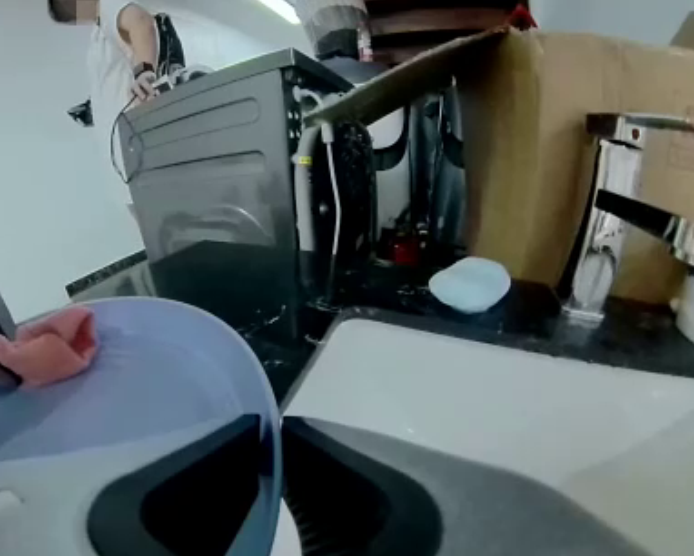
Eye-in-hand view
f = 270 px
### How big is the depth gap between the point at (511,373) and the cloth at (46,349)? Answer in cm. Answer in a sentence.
It's 8.9cm farther away.

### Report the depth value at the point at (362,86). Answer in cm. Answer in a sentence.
I'd estimate 24.1cm.

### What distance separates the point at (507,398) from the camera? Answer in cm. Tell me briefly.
Roughly 17.6cm from the viewpoint.

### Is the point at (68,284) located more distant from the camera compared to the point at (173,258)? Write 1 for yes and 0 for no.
1

